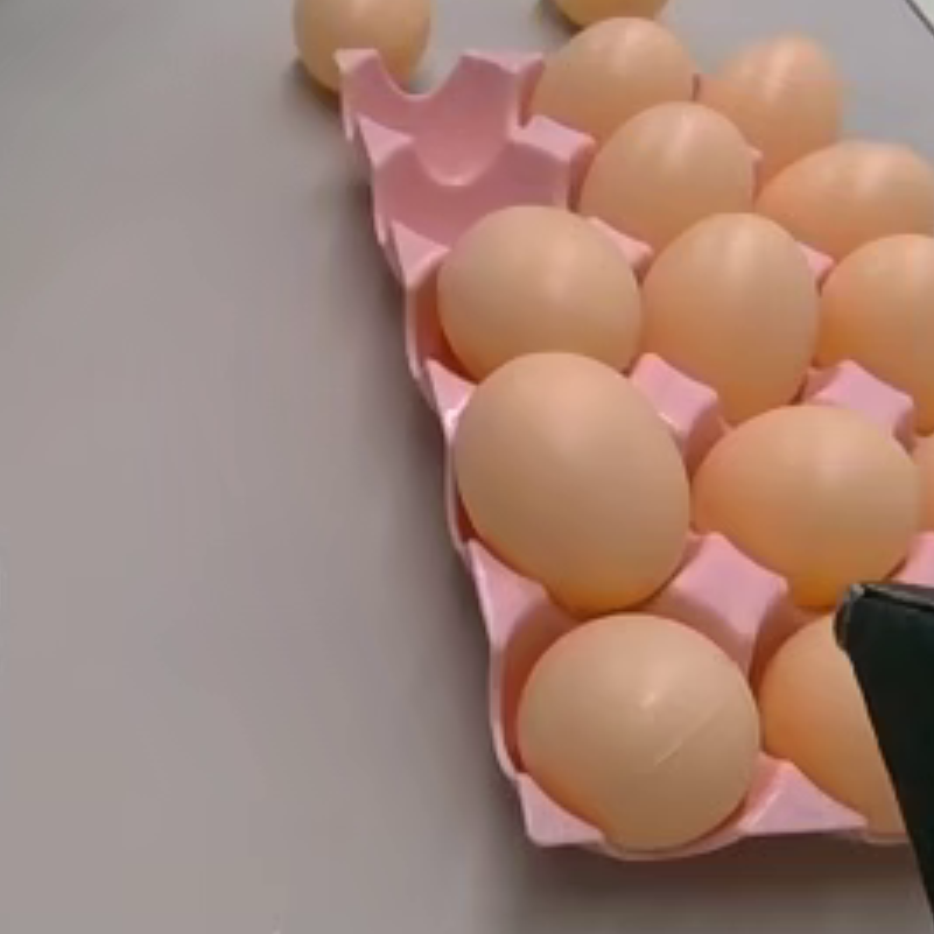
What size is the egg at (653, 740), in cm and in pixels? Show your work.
Actual size ≈ 3.9 cm
Endpoints: (556, 643), (729, 816)
Apparent size = √((729 - 556)² + (816 - 643)²) = 245 px
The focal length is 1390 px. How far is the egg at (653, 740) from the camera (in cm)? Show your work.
Distance from the camera = focal length · actual size / apparent size = 1390 · 3.9 / 245 = 22.1 cm
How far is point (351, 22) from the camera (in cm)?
36.9
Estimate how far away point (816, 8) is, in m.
0.47
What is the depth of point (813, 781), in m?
0.23
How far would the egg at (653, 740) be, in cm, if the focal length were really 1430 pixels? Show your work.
Distance from the camera = focal length · actual size / apparent size = 1430 · 3.9 / 245 = 22.8 cm
